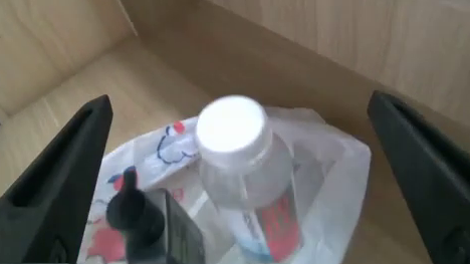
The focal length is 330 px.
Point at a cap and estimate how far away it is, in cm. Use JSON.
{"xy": [232, 127], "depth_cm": 16.2}
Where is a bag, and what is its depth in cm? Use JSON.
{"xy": [330, 156], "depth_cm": 28.5}
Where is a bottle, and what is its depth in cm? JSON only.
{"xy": [148, 217], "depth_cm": 22.7}
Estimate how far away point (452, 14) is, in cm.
28.2
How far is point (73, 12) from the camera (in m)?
0.535
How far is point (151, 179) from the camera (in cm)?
34.8
